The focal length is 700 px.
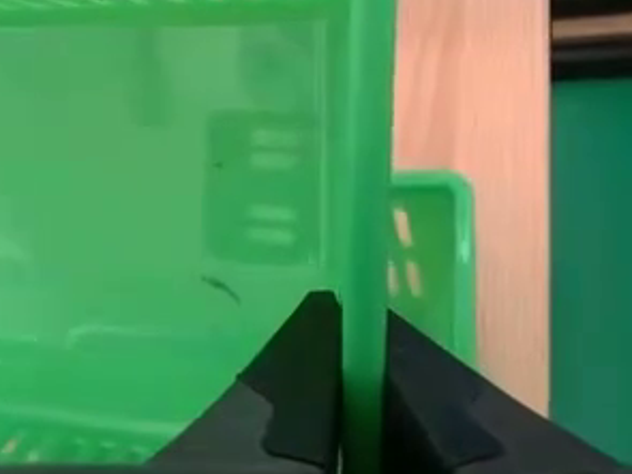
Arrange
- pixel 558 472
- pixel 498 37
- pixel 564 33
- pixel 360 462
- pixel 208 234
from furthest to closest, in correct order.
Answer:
pixel 564 33 → pixel 498 37 → pixel 208 234 → pixel 360 462 → pixel 558 472

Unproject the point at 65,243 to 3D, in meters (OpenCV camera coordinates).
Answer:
(-0.073, 0.002, 0.198)

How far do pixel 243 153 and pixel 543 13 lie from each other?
13.9 centimetres

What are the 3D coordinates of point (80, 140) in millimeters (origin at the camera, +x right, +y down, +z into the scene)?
(-66, -27, 191)

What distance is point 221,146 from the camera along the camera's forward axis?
183 millimetres

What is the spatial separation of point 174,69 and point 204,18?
17 millimetres

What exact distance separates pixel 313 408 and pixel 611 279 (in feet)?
1.052

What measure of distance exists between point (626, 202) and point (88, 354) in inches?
11.40

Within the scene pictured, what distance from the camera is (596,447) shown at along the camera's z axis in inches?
12.60

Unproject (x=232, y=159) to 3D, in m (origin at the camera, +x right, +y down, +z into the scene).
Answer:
(-0.022, -0.021, 0.183)

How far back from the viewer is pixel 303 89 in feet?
0.574

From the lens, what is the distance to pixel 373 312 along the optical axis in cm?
8.1

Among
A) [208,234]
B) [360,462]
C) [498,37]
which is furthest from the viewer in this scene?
[498,37]

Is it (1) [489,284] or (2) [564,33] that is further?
(2) [564,33]

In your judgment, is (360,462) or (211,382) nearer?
(360,462)

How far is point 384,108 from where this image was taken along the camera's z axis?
0.076m

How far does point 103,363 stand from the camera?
0.660 ft

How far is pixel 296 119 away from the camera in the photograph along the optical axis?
0.580 ft

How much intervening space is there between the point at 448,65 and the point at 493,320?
100 millimetres

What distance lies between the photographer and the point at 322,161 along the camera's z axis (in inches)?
6.98

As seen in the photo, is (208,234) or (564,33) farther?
(564,33)

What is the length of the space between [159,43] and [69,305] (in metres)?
0.080

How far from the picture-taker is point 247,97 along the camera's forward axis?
178mm
